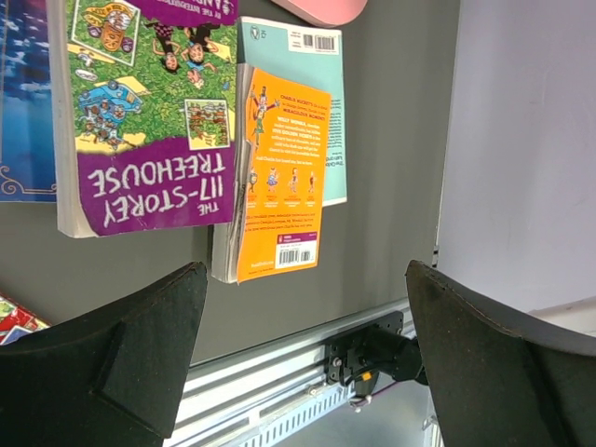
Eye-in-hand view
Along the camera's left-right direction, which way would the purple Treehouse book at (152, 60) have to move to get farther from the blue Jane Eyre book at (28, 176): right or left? right
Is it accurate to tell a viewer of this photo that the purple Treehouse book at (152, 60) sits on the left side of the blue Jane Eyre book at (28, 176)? no
